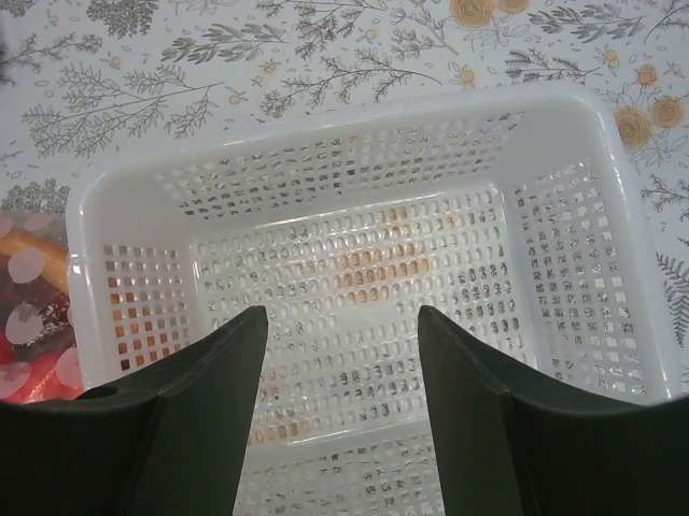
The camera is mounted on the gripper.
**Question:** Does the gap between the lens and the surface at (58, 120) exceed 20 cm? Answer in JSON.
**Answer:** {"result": true}

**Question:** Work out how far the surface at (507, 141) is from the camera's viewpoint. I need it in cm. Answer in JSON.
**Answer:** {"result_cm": 31.1}

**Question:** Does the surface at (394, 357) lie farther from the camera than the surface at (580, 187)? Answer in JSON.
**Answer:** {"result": true}

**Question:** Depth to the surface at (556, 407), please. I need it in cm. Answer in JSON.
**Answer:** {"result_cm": 6.4}

